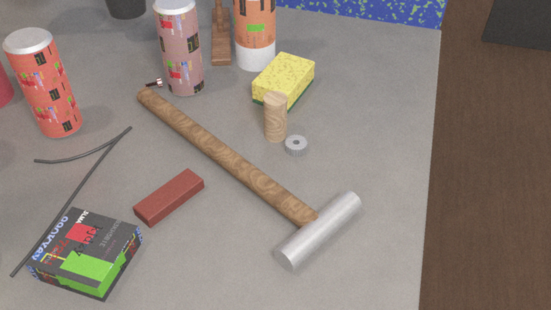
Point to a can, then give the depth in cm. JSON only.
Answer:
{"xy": [180, 45], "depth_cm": 62.2}

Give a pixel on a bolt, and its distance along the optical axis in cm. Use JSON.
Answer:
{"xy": [155, 83], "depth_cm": 69.3}

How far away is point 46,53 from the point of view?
54.4 centimetres

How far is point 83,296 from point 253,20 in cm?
40.9

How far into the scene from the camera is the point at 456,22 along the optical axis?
2574 millimetres

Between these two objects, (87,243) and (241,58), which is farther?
(241,58)

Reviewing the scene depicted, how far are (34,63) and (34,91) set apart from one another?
40 millimetres

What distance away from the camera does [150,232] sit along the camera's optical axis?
52.1 cm

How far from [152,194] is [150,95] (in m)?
0.17

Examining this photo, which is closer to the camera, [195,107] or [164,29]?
[164,29]

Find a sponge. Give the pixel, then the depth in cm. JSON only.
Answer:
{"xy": [284, 79], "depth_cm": 65.7}

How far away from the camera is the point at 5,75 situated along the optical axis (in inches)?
26.22

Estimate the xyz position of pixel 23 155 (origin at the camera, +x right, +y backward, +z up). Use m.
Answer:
(-0.313, -0.601, -0.001)

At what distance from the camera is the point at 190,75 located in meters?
0.66

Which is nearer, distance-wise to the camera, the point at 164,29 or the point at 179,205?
the point at 179,205

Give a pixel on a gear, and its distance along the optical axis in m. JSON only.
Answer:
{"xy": [296, 146], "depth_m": 0.599}

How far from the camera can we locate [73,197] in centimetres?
55.1

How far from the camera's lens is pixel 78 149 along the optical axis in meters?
0.61

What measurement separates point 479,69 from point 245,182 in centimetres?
203.6

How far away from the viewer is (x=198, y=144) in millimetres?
593

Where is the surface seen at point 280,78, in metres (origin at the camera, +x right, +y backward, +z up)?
(0.006, -0.658, 0.104)
